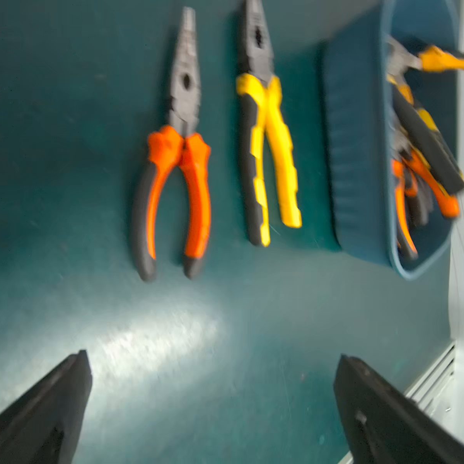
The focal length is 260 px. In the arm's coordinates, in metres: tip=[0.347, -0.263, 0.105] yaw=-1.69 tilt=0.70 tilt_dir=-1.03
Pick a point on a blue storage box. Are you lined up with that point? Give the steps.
Blue storage box: at (420, 23)
Where the gripper would land if lowered vertically: (135, 296)
Error right in the picture ~ 0.284 m
Error up in the picture ~ 0.233 m
Picture right, in the arm's axes = (cos(yaw), sin(yaw)) = (cos(-1.69), sin(-1.69)) = (-0.119, -0.993)
Picture up, in the arm's axes = (-sin(yaw), cos(yaw)) = (0.993, -0.119)
Move = error right * picture right + error up * picture up = 0.284 * (-0.119, -0.993) + 0.233 * (0.993, -0.119) = (0.198, -0.310) m
Target = tip + move = (0.347, -0.263) + (0.198, -0.310) = (0.545, -0.573) m
Distance to move = sqrt(0.198**2 + (-0.310)**2) = 0.368 m
Lined up (within 0.02 m)? 0.368 >= 0.02, so no
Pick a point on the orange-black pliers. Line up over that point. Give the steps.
Orange-black pliers: at (178, 145)
Where the gripper would land if lowered vertically: (135, 296)
Error right in the picture ~ 0.022 m
Error up in the picture ~ 0.091 m
Picture right, in the arm's axes = (cos(yaw), sin(yaw)) = (cos(-1.69), sin(-1.69)) = (-0.119, -0.993)
Picture up, in the arm's axes = (-sin(yaw), cos(yaw)) = (0.993, -0.119)
Move = error right * picture right + error up * picture up = 0.022 * (-0.119, -0.993) + 0.091 * (0.993, -0.119) = (0.088, -0.033) m
Target = tip + move = (0.347, -0.263) + (0.088, -0.033) = (0.435, -0.296) m
Distance to move = sqrt(0.088**2 + (-0.033)**2) = 0.094 m
Lined up to begin with (within 0.02 m)? 0.094 >= 0.02, so no
